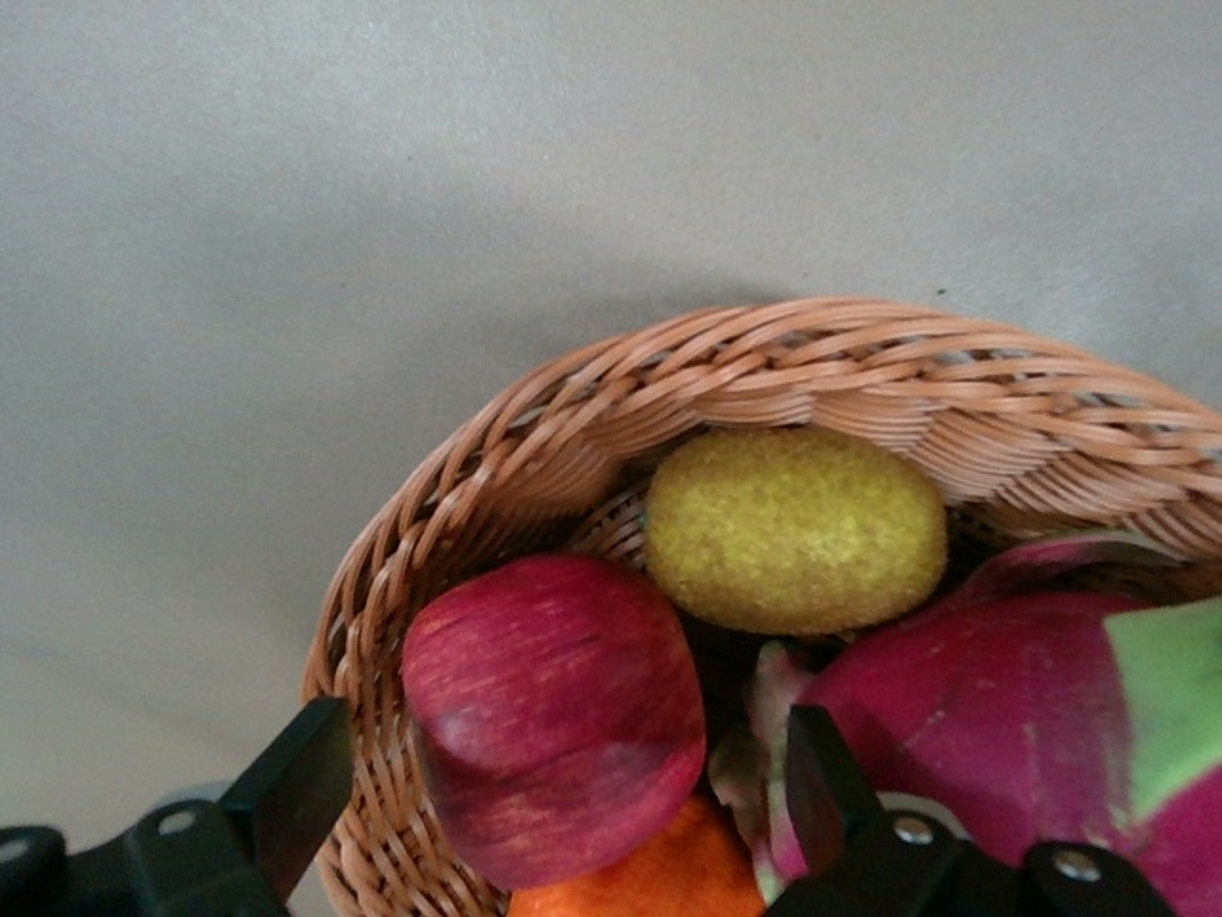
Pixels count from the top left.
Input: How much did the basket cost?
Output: I can't tell what the basket cost from a photo.
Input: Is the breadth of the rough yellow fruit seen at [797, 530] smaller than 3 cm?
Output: no
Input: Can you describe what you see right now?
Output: I see a woven basket on a plain greyish surface, holding a red apple, a fuzzy yellow-green oval fruit, a pink dragon fruit and part of something orange, with my dark gripper fingers at the bottom of the view.
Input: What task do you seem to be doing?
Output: I seem to be reaching into a basket to pick up or place a piece of fruit.
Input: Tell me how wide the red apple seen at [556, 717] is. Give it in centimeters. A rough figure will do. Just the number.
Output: 6
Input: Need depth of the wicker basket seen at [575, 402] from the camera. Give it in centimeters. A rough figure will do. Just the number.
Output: 15
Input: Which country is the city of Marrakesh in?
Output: Marrakesh is in Morocco.
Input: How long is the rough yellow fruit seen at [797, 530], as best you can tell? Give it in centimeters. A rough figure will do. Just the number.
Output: 6
